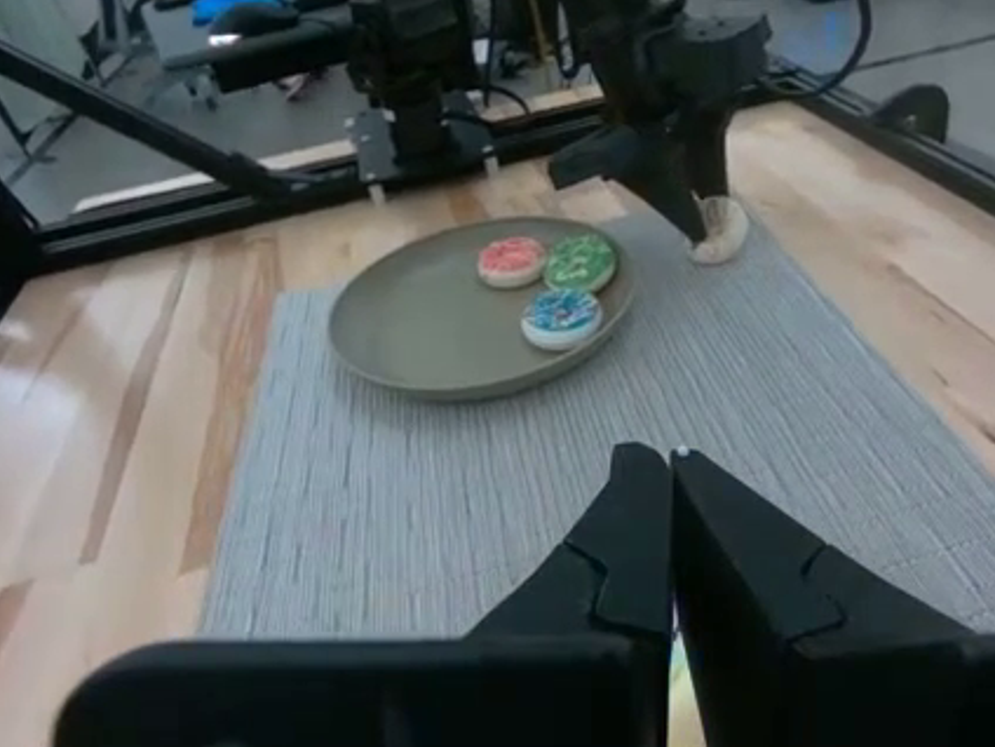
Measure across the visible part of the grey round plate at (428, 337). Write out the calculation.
Real size ≈ 19.2 cm
Opposite edges: (337, 347), (629, 274)
Apparent size = √((629 - 337)² + (347 - 274)²) = 301 px
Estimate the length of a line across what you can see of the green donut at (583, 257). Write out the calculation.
Real size ≈ 4.5 cm
Opposite edges: (547, 258), (612, 266)
Apparent size = √((612 - 547)² + (266 - 258)²) = 65 px
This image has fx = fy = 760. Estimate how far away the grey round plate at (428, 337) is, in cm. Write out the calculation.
Distance from the camera = focal length · real size / apparent size = 760 · 19.2 / 301 = 48.5 cm
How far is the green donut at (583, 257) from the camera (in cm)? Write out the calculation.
Distance from the camera = focal length · real size / apparent size = 760 · 4.5 / 65 = 52.6 cm
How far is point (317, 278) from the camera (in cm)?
58.0
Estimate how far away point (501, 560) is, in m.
0.341
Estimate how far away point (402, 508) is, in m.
0.374
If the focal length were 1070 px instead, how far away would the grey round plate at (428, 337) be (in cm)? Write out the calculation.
Distance from the camera = focal length · real size / apparent size = 1070 · 19.2 / 301 = 68.3 cm
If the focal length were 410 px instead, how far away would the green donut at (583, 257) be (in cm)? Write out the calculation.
Distance from the camera = focal length · real size / apparent size = 410 · 4.5 / 65 = 28.4 cm
